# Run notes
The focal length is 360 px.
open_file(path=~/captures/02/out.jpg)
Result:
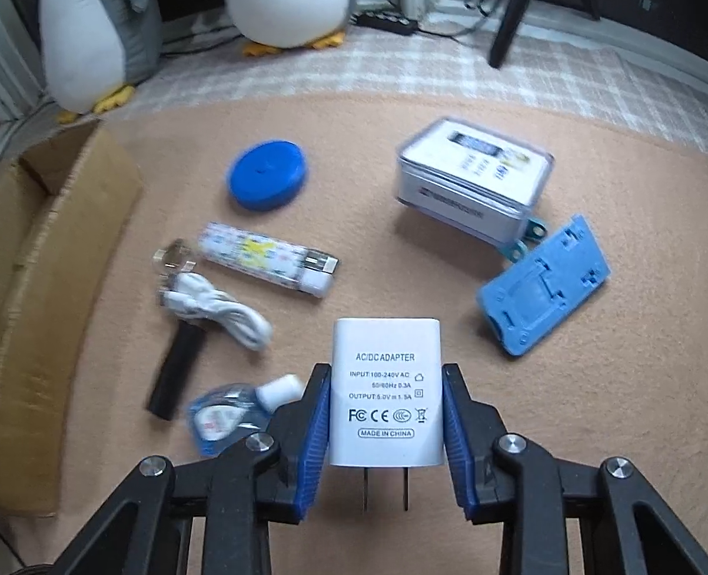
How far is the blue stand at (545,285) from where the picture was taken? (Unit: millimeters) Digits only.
154
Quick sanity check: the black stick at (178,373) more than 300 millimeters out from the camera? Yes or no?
no
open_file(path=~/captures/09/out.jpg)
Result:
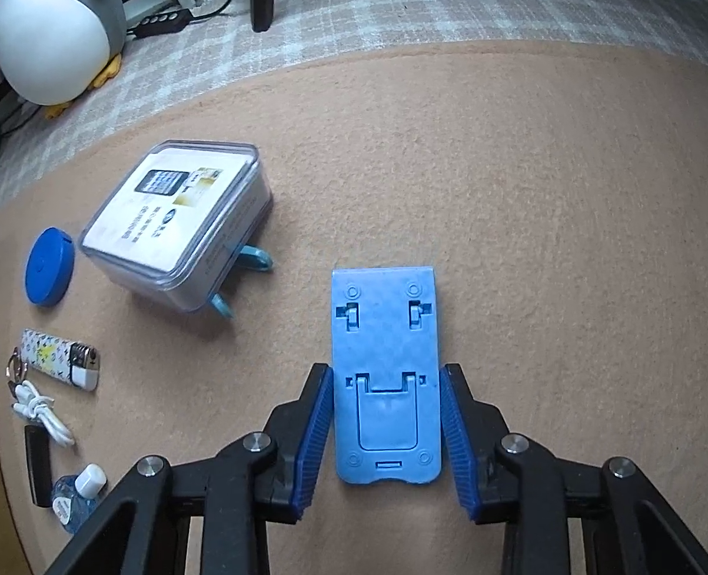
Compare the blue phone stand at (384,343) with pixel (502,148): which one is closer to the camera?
blue phone stand at (384,343)
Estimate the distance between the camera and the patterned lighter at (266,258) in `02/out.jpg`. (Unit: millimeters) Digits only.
183
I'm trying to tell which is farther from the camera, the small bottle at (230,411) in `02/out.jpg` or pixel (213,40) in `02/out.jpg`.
pixel (213,40) in `02/out.jpg`
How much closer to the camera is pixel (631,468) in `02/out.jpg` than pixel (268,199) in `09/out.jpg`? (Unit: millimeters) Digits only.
96
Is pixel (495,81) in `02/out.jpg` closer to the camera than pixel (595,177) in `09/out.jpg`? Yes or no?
no
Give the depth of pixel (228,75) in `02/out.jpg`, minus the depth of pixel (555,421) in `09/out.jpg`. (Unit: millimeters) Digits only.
177
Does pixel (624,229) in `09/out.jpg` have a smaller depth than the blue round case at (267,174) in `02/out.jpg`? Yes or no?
yes
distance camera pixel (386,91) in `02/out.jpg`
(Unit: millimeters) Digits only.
247
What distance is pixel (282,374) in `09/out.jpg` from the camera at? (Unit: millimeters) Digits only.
139
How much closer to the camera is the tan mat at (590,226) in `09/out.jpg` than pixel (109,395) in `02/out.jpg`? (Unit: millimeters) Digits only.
42
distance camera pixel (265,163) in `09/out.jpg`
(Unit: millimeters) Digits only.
164
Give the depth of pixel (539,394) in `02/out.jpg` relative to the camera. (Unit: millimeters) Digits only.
147
